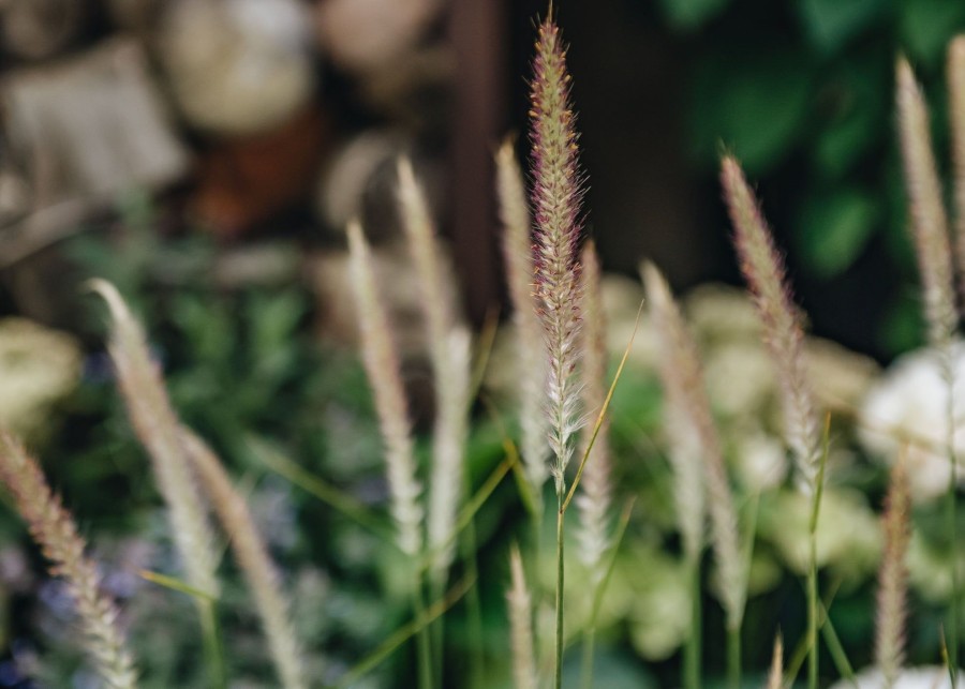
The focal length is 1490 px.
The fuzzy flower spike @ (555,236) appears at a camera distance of 0.33 m.
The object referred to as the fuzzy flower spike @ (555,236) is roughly 0.11 m long.
